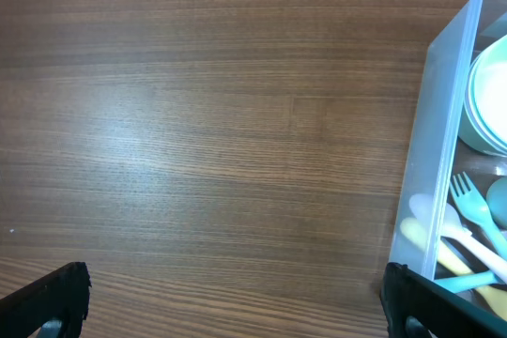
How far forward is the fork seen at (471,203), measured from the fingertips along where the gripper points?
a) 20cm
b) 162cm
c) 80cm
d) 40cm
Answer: a) 20cm
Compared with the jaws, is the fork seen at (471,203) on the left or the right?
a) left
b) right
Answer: b) right
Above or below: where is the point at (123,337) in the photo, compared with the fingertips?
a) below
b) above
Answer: a) below
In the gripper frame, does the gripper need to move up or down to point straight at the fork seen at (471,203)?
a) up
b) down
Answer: b) down
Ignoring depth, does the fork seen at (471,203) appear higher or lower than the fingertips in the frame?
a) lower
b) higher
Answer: b) higher
